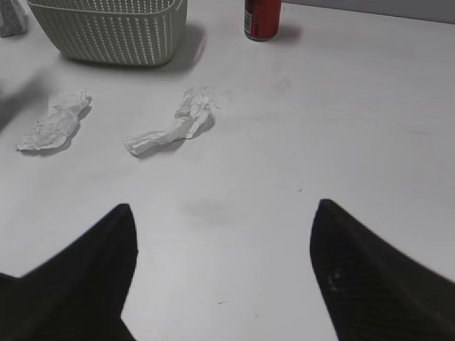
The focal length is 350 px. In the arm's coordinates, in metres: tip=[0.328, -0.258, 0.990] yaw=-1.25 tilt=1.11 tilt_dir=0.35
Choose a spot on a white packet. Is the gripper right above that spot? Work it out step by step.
White packet: pixel (60, 125)
Going straight down, the gripper lands: below the image
Error right in the image: about -0.204 m
Error up in the image: about 0.243 m
Image right, in the arm's axes = (cos(yaw), sin(yaw)) = (cos(-1.25), sin(-1.25)) = (0.315, -0.949)
Image up, in the arm's axes = (-sin(yaw), cos(yaw)) = (0.949, 0.315)
Move = error right * image right + error up * image up = -0.204 * (0.315, -0.949) + 0.243 * (0.949, 0.315) = (0.166, 0.270) m
New position = tip + move = (0.328, -0.258) + (0.166, 0.270) = (0.494, 0.012) m
Distance to move = sqrt(0.166^2 + 0.270^2) = 0.317 m
Lined up (within 0.02 m)? 0.317 >= 0.02, so no
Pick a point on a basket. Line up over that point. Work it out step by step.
Basket: pixel (107, 36)
Going straight down, the gripper lands: below the image
Error right in the image: about -0.161 m
Error up in the image: about 0.372 m
Image right, in the arm's axes = (cos(yaw), sin(yaw)) = (cos(-1.25), sin(-1.25)) = (0.315, -0.949)
Image up, in the arm's axes = (-sin(yaw), cos(yaw)) = (0.949, 0.315)
Move = error right * image right + error up * image up = -0.161 * (0.315, -0.949) + 0.372 * (0.949, 0.315) = (0.302, 0.270) m
New position = tip + move = (0.328, -0.258) + (0.302, 0.270) = (0.630, 0.012) m
Distance to move = sqrt(0.302^2 + 0.270^2) = 0.405 m
Already lined up (within 0.02 m)? 0.405 >= 0.02, so no
